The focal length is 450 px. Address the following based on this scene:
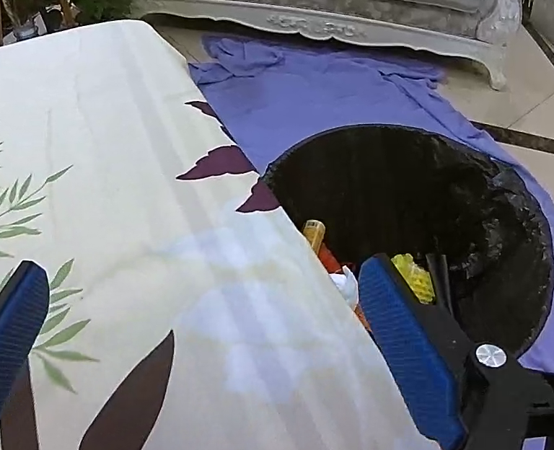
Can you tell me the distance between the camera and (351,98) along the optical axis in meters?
1.441

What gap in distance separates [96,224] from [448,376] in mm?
205

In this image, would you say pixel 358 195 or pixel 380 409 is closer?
pixel 380 409

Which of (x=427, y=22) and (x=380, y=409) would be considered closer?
(x=380, y=409)

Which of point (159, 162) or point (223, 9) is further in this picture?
point (223, 9)

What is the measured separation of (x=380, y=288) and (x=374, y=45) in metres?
1.677

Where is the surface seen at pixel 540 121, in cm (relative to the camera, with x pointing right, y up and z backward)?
(107.5, 35.4, -151.5)

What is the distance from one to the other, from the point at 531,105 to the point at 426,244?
4.987 feet

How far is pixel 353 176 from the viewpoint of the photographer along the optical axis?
44.2cm

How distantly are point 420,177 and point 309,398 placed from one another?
31.8cm

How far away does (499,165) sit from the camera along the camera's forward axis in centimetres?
39.9

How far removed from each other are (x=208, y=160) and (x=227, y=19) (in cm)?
153.5

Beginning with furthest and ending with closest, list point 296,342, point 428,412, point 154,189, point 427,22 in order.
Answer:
point 427,22 → point 154,189 → point 296,342 → point 428,412

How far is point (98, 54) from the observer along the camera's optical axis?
14.12 inches

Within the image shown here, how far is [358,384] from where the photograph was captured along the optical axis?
0.622 feet

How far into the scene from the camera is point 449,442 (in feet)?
0.237

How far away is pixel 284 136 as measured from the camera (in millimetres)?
1268

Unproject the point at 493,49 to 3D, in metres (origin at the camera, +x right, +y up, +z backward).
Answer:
(0.898, 0.648, -1.523)

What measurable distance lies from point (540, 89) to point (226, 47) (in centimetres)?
143.8

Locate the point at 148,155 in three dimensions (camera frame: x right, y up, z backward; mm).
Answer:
(-82, 44, -273)

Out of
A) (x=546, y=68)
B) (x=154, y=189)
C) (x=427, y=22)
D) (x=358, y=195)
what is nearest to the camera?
(x=154, y=189)

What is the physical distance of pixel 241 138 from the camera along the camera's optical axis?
1.252m

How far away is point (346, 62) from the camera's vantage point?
1601 millimetres
